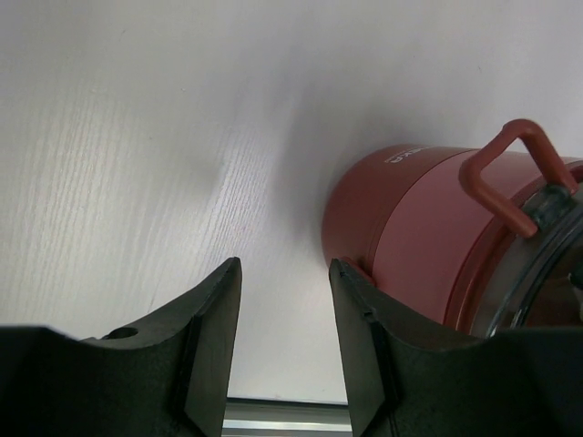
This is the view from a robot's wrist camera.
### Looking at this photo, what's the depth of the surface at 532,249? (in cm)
about 13.6 centimeters

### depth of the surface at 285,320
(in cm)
about 31.9 centimeters

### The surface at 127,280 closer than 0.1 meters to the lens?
no

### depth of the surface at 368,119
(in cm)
about 29.4 centimeters

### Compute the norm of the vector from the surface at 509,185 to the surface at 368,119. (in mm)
about 159 millimeters

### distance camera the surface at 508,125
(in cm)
about 13.3 centimeters

